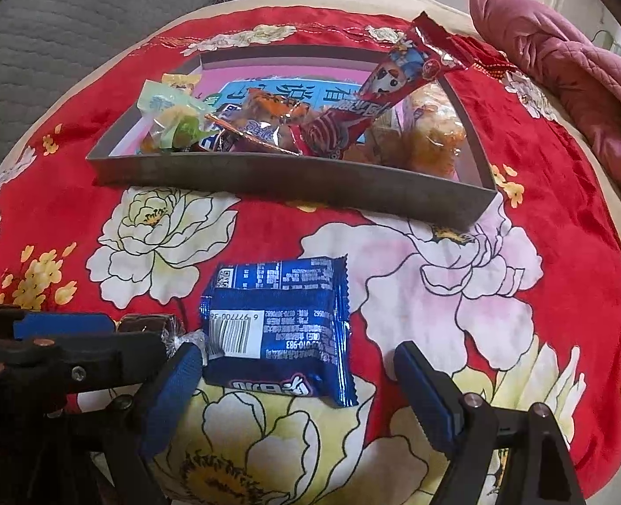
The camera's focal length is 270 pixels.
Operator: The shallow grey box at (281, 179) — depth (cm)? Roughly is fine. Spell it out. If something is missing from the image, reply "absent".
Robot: fifteen centimetres
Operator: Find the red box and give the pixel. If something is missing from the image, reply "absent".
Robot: absent
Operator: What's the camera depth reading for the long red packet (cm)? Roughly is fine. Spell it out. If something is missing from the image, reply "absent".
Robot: eleven centimetres
